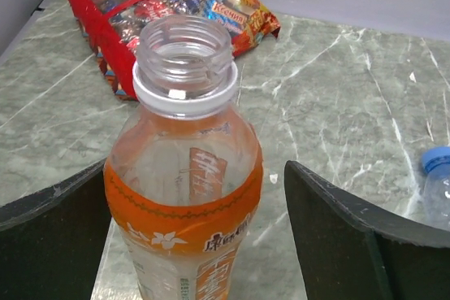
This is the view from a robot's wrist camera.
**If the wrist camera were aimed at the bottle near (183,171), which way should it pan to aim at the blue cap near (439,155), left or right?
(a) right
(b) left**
a

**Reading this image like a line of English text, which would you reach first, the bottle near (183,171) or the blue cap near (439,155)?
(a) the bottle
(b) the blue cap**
a

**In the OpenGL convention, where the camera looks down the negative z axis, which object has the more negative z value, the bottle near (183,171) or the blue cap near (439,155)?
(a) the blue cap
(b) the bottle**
a

